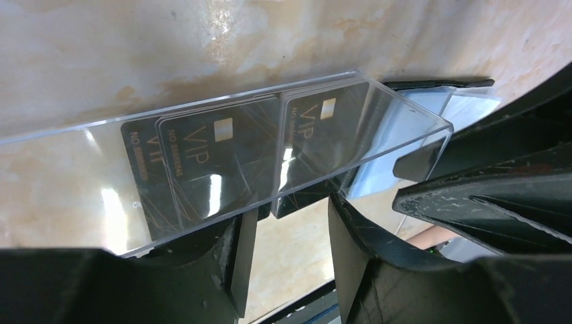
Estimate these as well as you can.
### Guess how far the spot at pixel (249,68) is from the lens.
12.8 cm.

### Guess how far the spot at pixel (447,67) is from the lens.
21.5 cm.

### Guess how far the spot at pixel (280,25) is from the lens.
12.3 cm.

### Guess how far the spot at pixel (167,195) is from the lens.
13.4 cm.

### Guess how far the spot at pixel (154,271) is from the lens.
4.4 cm.

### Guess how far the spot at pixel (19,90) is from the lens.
8.9 cm.

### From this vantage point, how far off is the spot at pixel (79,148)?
10.9 cm.

